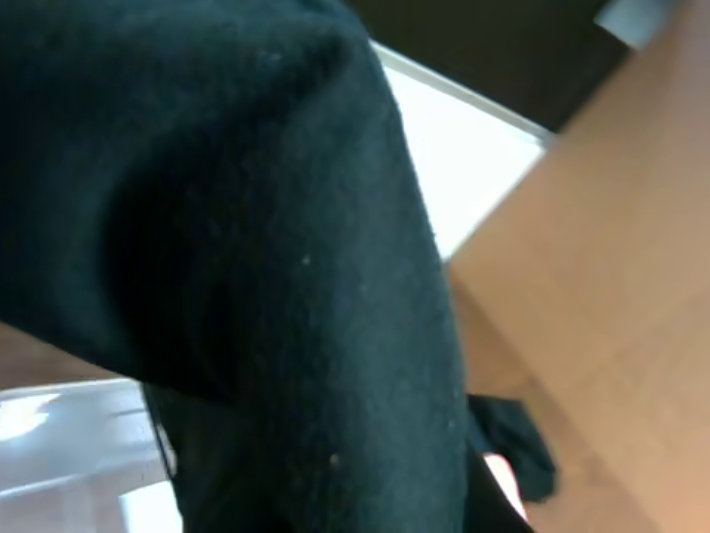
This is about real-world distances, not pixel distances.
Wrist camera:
As the crow flies, the point at (x=509, y=239) to the point at (x=133, y=403) is 86 cm.
From the look of it, the point at (x=133, y=403) is 51 cm from the camera.
The point at (x=559, y=107) has a depth from the camera of 96 cm.
Looking through the camera, the point at (x=509, y=239) is about 111 cm away.
The actual distance between the point at (x=56, y=452) and the point at (x=653, y=385) is close to 102 cm.
Measured point to point, the point at (x=479, y=259) and the point at (x=448, y=477) are 112 cm apart.
